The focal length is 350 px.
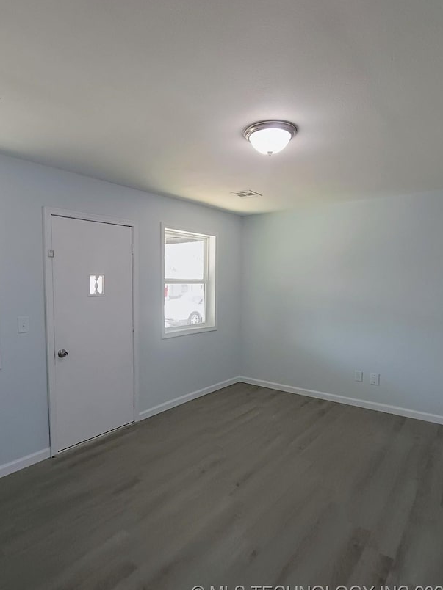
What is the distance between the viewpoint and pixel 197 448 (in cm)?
321

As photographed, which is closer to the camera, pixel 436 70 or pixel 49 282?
pixel 436 70

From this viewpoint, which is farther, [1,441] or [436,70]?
[1,441]

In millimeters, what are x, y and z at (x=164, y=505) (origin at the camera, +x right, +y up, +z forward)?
(-397, -1458, 2412)

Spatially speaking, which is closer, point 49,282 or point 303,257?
point 49,282

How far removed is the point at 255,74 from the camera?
162 centimetres

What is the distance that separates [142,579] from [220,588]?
1.34 feet

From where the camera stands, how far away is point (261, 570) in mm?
1869

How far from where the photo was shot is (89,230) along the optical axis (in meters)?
3.31

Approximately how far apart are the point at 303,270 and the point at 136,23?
147 inches

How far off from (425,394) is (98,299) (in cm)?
363

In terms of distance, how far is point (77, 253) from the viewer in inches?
127

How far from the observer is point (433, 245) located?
3759mm

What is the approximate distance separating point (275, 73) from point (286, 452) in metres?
2.91

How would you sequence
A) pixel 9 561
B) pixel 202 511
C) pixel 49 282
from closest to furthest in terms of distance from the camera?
pixel 9 561 < pixel 202 511 < pixel 49 282

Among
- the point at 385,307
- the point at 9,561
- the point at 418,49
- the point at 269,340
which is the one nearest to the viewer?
the point at 418,49

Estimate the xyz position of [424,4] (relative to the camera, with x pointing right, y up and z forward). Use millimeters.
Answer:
(696, 996, 1207)

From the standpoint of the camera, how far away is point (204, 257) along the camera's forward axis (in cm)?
487

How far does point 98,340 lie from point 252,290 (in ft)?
8.16

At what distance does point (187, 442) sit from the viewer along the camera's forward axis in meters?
3.32

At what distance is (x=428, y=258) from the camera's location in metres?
3.79

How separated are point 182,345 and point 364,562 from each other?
288cm

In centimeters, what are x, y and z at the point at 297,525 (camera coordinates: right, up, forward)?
(49, -147, 222)
